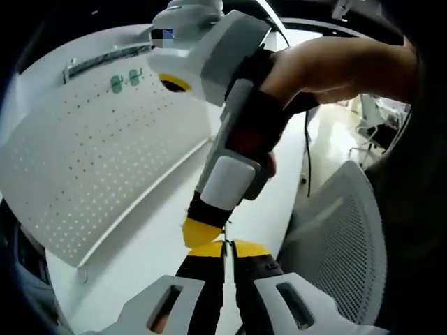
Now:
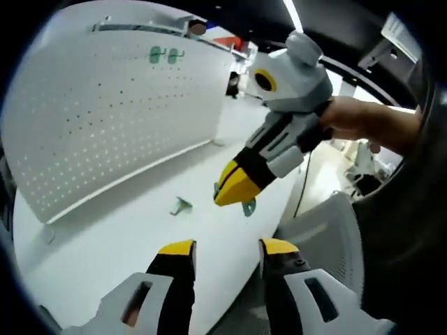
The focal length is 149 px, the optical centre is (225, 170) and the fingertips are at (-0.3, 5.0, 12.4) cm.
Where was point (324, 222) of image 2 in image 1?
[340, 197]
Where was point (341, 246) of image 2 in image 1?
[359, 224]
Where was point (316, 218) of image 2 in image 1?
[328, 195]
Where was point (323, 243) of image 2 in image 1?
[341, 222]
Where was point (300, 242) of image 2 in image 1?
[319, 223]
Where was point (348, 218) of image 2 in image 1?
[362, 190]
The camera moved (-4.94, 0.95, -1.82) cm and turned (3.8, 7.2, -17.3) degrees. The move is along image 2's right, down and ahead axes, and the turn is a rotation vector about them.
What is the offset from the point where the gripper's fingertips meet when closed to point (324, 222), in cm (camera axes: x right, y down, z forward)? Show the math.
Same point in image 1: (340, 197)
Lens distortion: too large to triangulate
Depth by eye ~ 21.8 cm
Right of the camera ~ 18.3 cm
Down from the camera ~ 9.7 cm
Offset = (right, down, depth) - fingertips = (18.3, 9.7, 21.8) - (-0.3, 5.0, 12.4) = (18.6, 4.7, 9.4) cm
Between the fingers? no
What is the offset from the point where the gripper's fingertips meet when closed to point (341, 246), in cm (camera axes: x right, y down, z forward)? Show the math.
Same point in image 1: (359, 224)
Lens distortion: too large to triangulate
Depth by eye ~ 15.8 cm
Right of the camera ~ 18.3 cm
Down from the camera ~ 12.1 cm
Offset = (right, down, depth) - fingertips = (18.3, 12.1, 15.8) - (-0.3, 5.0, 12.4) = (18.6, 7.1, 3.4) cm
Between the fingers? no
